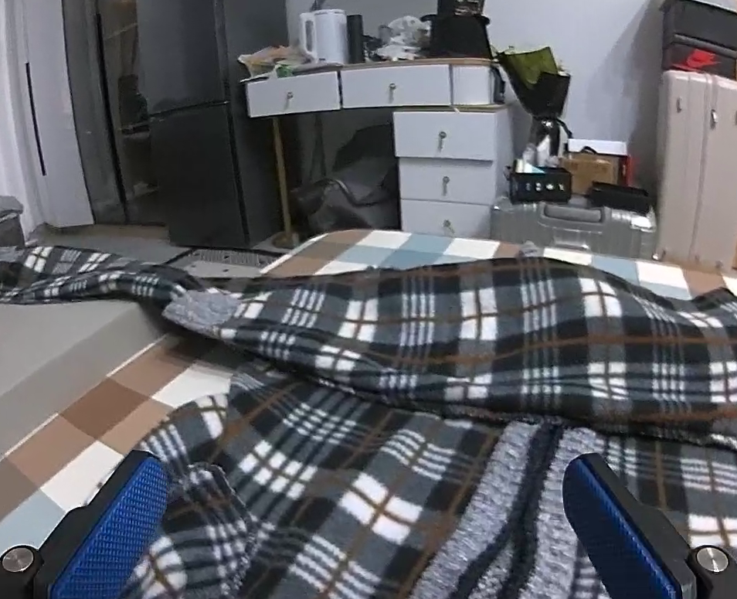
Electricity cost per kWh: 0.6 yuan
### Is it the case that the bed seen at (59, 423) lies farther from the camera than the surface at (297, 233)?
No

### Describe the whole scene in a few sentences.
A plaid garment in black, white, grey and brown is spread over a checked surface, with two blue gripper pads at the bottom edges of the view. Behind it are a cluttered white desk with drawers, a dark refrigerator and some suitcases against a pale wall.

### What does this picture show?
It shows a plaid garment with fuzzy grey trim laid out in front of a gripper in a lived-in room.

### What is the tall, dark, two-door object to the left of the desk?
It is a refrigerator.

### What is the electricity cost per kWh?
The electricity cost is 0.6 yuan per kWh.

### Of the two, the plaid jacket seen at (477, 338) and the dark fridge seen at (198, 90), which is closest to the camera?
The plaid jacket

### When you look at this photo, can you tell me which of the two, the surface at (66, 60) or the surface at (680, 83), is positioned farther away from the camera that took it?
The surface at (66, 60)

